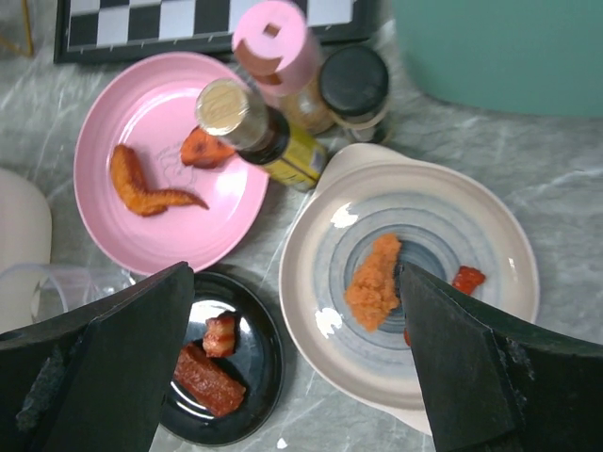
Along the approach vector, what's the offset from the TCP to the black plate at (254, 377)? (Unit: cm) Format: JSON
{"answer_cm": 2.1}
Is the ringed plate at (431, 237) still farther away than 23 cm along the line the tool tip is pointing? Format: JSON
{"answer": false}
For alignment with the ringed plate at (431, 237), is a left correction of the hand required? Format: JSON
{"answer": false}
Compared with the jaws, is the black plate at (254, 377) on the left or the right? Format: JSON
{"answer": "left"}
